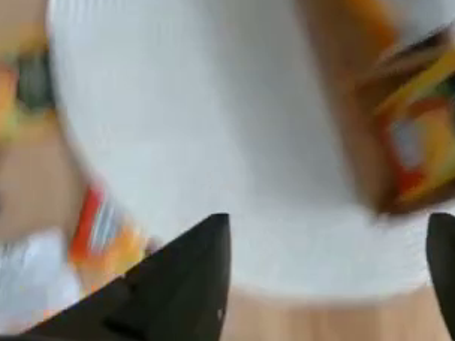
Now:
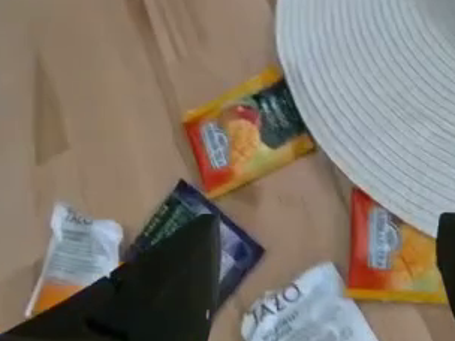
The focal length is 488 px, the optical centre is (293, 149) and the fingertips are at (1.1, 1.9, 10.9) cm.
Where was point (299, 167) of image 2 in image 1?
[46, 140]
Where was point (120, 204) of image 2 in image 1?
out of view
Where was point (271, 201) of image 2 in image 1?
[13, 164]
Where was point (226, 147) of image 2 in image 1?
out of view
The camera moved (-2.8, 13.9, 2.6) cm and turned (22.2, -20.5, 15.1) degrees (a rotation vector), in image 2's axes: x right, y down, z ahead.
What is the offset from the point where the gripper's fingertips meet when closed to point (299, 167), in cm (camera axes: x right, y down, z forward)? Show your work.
Same point in image 1: (46, 140)
Lens distortion: small
Without the rotation = (46, 140) rotated by (-22.2, 20.5, -15.1) degrees = (258, 371)
Shift in y = 371 - 167 = 204 px
Pixels from centre = 371 - 149 = 222 px
Depth = (focal length * move down - pixels from centre * move ahead) / shift = (488 * 13.9 - 222 * 2.6) / 204 = (6783.2 - 577.2) / 204 = 6206 / 204 = 30.4 cm
Right of the camera = (x - centre x) * depth / focal length = (299 - 293) * 30.4 / 488 = 0.4 cm
Down from the camera = (y - centre y) * depth / focal length = (167 - 149) * 30.4 / 488 = 1.1 cm
From the fingertips = (right, down, depth) - fingertips = (0.4, 1.1, 30.4) - (1.1, 1.9, 10.9) = (-0.7, -0.8, 19.5) cm
Would closing now pinch that exact spot? no
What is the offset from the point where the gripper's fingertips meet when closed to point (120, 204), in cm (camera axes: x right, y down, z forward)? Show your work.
Same point in image 1: out of view, so can't triangulate
Depth by eye ≈ 33.6 cm
Right of the camera = (x - centre x) * depth / focal length = (120 - 293) * 33.6 / 488 = -11.9 cm
Down from the camera = (y - centre y) * depth / focal length = (204 - 149) * 33.6 / 488 = 3.8 cm
From the fingertips = (right, down, depth) - fingertips = (-11.9, 3.8, 33.6) - (1.1, 1.9, 10.9) = (-13.0, 1.9, 22.7) cm
Would closing now pinch that exact spot? no
